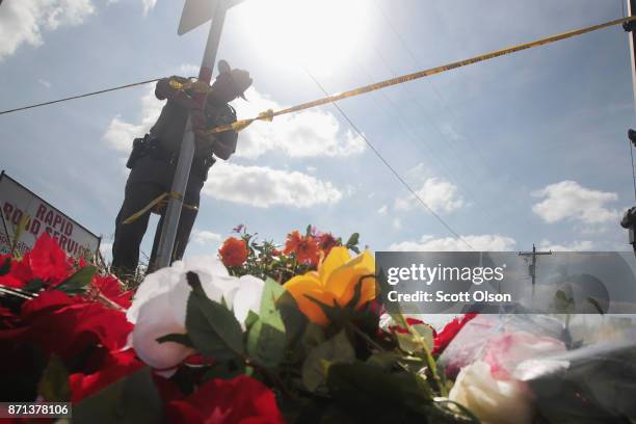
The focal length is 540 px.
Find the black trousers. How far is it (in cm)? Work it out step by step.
Location: (135, 201)
Edge pixels: (123, 276), (171, 164)
Span in pixels = √((171 - 123)² + (276 - 164)²) = 122 px
True span ≈ 84.5 cm
Distance = focal length · true span / span in pixels = 540 · 84.5 / 122 = 374.0 cm
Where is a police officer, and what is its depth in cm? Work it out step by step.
Location: (166, 156)
Edge pixels: (116, 272), (227, 62)
Span in pixels = √((227 - 116)² + (272 - 62)²) = 238 px
True span ≈ 170.9 cm
Distance = focal length · true span / span in pixels = 540 · 170.9 / 238 = 387.8 cm
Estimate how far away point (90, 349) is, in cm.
112.1
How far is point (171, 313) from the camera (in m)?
1.077
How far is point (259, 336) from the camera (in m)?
1.071
